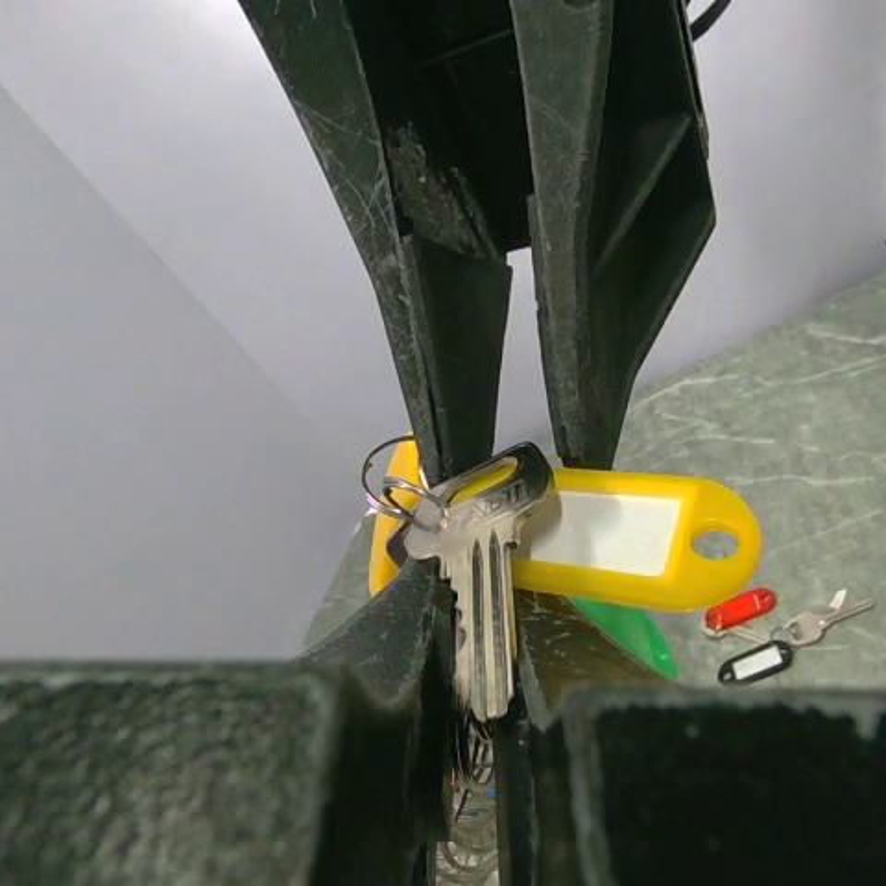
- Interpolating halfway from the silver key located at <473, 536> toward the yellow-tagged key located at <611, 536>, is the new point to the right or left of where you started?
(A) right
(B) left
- A
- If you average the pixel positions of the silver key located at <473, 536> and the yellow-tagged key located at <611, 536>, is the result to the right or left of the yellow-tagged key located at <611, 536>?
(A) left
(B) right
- A
